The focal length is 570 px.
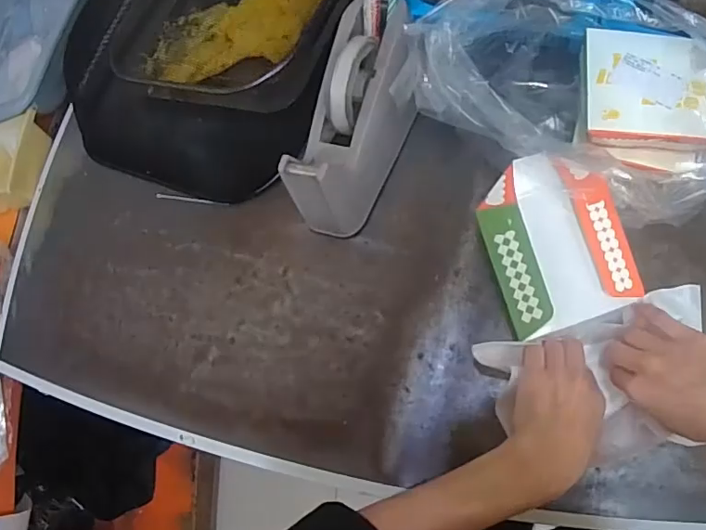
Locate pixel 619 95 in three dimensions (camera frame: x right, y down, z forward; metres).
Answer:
(0.201, -0.137, 0.400)

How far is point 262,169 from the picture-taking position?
0.570 m

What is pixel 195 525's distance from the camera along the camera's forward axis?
1.237 m

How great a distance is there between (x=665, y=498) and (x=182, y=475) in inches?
44.96

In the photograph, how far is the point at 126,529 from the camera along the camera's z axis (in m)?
1.325

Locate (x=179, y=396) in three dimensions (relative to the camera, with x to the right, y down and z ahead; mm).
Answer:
(-181, 122, 542)

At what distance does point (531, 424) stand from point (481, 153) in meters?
0.274

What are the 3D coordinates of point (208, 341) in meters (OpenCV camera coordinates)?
(-0.145, 0.070, 0.543)

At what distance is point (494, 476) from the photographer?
1.073 ft

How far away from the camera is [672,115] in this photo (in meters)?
0.382

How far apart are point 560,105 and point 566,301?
0.209 metres

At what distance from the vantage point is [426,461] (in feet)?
1.511

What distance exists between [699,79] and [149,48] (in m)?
0.636

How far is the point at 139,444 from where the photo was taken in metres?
1.311

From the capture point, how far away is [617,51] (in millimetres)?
413

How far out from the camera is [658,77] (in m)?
0.396

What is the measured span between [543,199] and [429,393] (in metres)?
0.185
